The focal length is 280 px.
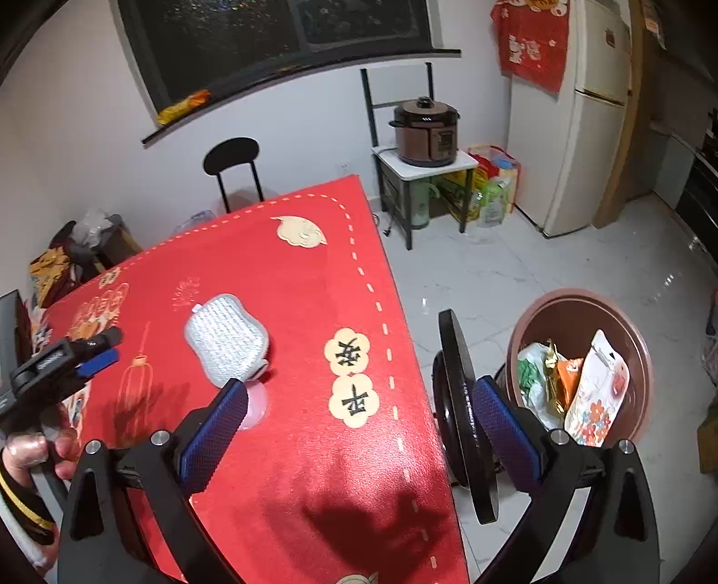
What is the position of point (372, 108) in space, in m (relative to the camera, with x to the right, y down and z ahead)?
(0.067, -0.887, 1.136)

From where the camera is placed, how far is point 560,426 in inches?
9.82

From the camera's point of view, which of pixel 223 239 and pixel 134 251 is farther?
pixel 134 251

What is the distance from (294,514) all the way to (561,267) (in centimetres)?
151.1

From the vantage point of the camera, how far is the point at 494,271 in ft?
4.014

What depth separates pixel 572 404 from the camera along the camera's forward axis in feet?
0.810

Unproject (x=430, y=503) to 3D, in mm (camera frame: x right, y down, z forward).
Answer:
(64, 189, 191)

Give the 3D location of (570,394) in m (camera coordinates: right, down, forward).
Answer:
(0.275, 0.131, 0.266)

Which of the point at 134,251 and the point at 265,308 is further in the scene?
the point at 134,251

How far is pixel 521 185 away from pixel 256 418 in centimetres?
168.1

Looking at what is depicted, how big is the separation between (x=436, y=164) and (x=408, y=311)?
2.101 feet

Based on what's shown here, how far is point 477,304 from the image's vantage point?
1134 mm

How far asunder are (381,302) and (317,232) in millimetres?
177

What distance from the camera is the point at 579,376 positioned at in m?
0.275

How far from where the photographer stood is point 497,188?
122.7 centimetres

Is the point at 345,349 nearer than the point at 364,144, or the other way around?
the point at 345,349

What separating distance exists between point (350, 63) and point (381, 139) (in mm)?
451

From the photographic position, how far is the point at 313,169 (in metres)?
1.319

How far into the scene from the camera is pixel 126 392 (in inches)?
12.21

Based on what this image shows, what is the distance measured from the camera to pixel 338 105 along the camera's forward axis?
3.579 feet

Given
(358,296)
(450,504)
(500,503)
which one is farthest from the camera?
(500,503)

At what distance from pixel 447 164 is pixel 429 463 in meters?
1.147

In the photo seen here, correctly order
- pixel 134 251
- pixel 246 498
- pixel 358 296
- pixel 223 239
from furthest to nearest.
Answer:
pixel 134 251, pixel 223 239, pixel 358 296, pixel 246 498
